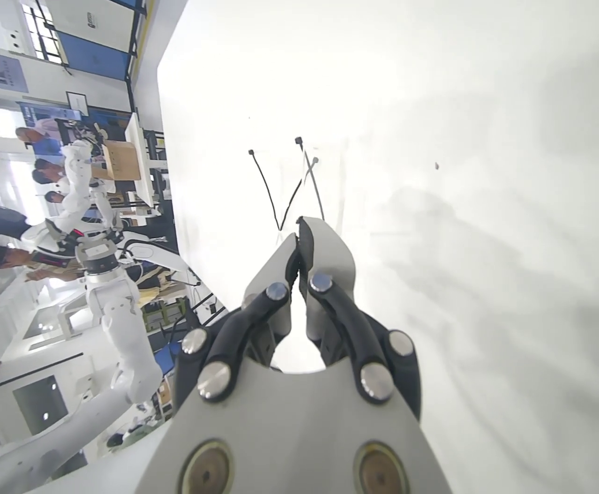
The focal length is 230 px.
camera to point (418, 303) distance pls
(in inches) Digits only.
6.1

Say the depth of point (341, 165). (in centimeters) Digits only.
18.6

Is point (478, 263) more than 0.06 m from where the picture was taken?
yes

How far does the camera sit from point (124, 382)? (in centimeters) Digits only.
55.5

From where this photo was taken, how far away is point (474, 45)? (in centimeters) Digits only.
11.2

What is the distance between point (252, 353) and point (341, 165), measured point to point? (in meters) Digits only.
0.161

